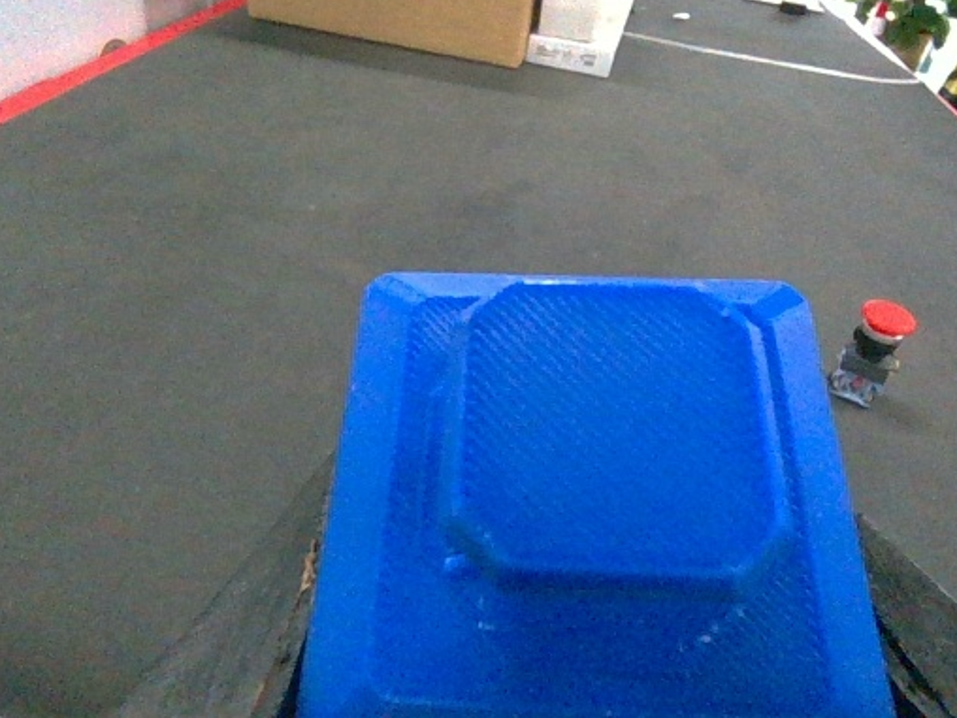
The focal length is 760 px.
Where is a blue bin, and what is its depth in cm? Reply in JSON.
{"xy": [590, 519], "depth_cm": 6.4}
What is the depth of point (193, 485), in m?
0.456
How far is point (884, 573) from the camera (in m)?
0.071
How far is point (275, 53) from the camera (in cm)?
113.8
